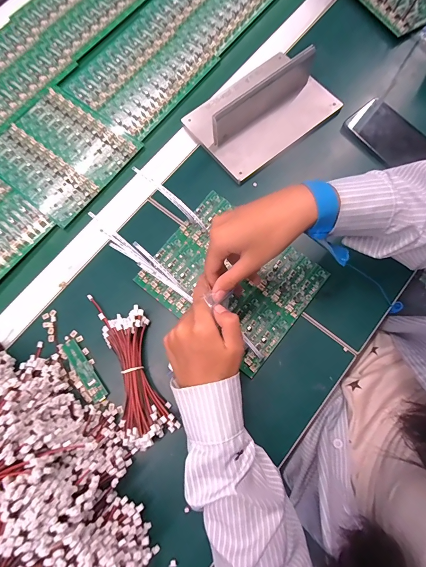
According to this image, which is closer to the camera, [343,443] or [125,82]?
[343,443]

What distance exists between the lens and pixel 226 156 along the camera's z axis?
1.450 ft

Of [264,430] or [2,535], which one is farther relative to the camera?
[264,430]

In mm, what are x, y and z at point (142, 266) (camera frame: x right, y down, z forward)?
(-82, -20, 364)

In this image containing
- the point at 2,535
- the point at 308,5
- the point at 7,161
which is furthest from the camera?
the point at 308,5

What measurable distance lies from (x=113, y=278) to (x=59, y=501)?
0.246 meters

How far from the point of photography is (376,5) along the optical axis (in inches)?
19.29

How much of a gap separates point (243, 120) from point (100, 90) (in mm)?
241

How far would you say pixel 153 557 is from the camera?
32.9 cm

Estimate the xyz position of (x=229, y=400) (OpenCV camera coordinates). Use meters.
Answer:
(0.016, 0.112, 0.297)

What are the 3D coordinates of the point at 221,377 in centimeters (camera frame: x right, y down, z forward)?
(0.8, 9.0, 29.7)

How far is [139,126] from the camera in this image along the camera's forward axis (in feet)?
1.560

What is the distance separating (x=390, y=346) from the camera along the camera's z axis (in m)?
0.501

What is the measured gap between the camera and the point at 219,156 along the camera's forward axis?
44.4cm

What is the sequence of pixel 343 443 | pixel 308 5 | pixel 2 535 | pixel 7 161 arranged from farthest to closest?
pixel 308 5 → pixel 7 161 → pixel 343 443 → pixel 2 535

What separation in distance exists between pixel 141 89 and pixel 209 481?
544 millimetres

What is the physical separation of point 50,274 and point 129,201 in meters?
0.154

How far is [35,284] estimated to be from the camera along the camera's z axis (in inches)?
16.65

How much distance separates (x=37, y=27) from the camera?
532 mm

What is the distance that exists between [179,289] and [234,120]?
256 mm

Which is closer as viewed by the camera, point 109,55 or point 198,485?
point 198,485

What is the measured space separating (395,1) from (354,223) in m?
0.451

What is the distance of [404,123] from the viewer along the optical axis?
0.441m
